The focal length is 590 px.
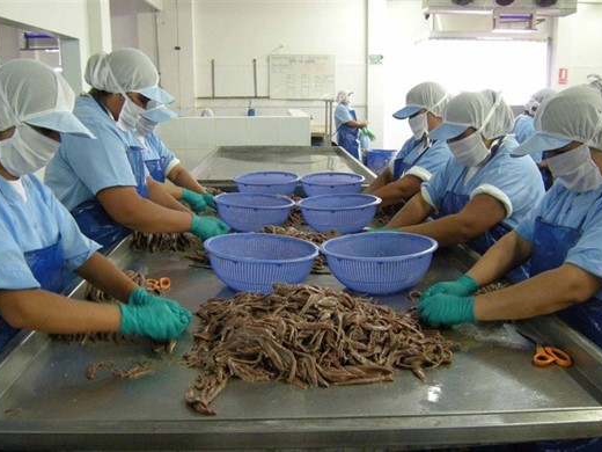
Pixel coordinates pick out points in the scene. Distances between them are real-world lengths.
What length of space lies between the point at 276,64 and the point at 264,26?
2.42ft

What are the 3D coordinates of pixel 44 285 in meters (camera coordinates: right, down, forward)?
(-0.87, 0.20, 1.99)

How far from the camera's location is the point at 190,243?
3.00m

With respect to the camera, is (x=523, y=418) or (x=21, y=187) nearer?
(x=523, y=418)

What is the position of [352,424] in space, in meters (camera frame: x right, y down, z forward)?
(0.12, 0.45, 1.32)

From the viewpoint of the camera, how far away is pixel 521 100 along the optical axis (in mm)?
12189

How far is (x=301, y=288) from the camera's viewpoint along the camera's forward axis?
196 cm

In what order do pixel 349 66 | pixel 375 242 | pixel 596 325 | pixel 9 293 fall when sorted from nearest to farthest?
pixel 9 293, pixel 596 325, pixel 375 242, pixel 349 66

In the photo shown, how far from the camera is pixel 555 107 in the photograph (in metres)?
2.00

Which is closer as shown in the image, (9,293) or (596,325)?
(9,293)

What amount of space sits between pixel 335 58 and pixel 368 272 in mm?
9787

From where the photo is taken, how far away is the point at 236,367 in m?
1.61

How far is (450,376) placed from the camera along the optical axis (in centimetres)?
164

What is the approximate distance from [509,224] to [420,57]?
31.5 ft

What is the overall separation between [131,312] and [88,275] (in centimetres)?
45

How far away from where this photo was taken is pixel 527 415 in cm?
135

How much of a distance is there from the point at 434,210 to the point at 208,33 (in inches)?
351

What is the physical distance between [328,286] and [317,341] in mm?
696

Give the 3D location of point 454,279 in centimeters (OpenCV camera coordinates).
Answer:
(65, 23, 247)

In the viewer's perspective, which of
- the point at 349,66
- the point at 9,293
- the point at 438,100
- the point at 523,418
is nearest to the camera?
the point at 523,418

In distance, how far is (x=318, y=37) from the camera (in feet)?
36.9

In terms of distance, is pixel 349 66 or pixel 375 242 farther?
pixel 349 66

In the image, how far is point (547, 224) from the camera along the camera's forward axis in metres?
2.23
